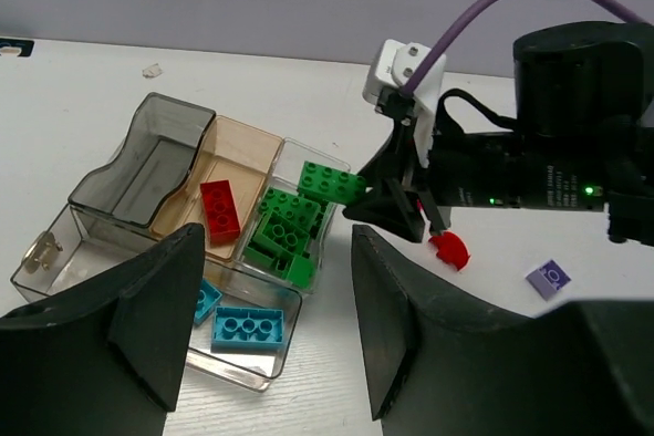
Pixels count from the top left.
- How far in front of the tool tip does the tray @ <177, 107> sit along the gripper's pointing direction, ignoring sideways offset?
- 0.293m.
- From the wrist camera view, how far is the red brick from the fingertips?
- 0.323m.
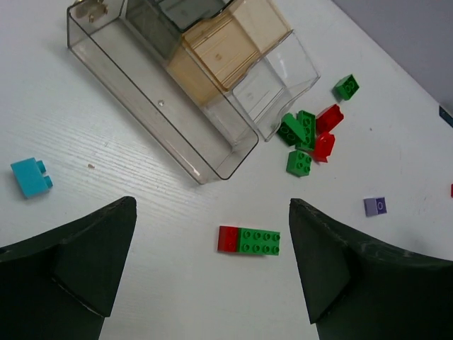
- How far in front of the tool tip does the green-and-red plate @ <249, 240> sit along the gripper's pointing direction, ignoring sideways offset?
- 0.076m.
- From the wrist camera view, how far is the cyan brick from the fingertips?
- 0.202m.
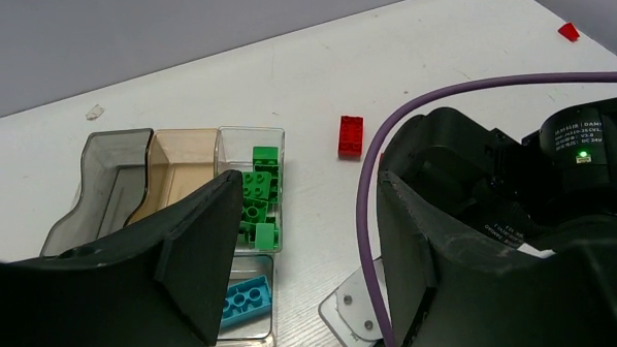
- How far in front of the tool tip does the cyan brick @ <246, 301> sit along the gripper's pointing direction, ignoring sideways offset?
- 0.046m.
